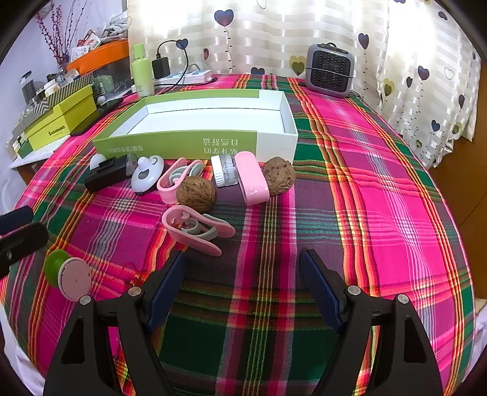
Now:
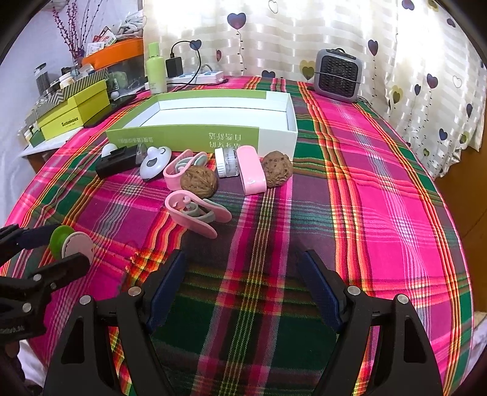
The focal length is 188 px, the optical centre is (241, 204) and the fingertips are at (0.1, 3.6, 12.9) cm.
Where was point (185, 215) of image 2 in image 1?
[185, 233]
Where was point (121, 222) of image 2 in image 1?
[116, 241]
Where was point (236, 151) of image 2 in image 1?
[234, 158]
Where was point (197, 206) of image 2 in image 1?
[197, 222]
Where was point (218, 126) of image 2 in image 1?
[212, 131]
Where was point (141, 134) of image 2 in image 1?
[130, 143]
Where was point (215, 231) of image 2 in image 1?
[220, 249]
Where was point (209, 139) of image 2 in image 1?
[203, 146]
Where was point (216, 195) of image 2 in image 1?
[216, 207]
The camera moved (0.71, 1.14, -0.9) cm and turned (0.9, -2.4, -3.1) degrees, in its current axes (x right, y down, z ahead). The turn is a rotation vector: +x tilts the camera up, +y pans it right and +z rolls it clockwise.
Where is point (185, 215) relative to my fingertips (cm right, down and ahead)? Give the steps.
Match in image 1: (185, 233)
Lens distortion: small
Without the rotation = (185, 233) rotated by (-0.9, 2.4, 3.1) degrees = (192, 233)
Disparity in y = 233 - 215 = 18 px
Pixels from centre = 233 - 204 = 29 px
Depth = (focal length · move down - pixels from centre · move ahead) / disparity = (188 · 1.14 - 29 · (-0.9)) / 18 = (214.32 - (-26.1)) / 18 = 240.42 / 18 = 13.4 cm
Right of the camera ≈ -4.2 cm
Down from the camera ≈ 0.8 cm
From the fingertips = (right, down, depth) - fingertips = (-4.2, 0.8, 13.4) - (0.1, 3.6, 12.9) = (-4.3, -2.8, 0.5) cm
Between the fingers? no
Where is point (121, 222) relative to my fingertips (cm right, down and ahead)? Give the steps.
Match in image 1: (116, 241)
Lens distortion: too large to triangulate
Depth ≈ 13.9 cm
Right of the camera ≈ -10.5 cm
Down from the camera ≈ 1.5 cm
From the fingertips = (right, down, depth) - fingertips = (-10.5, 1.5, 13.9) - (0.1, 3.6, 12.9) = (-10.6, -2.1, 1.0) cm
Between the fingers? no
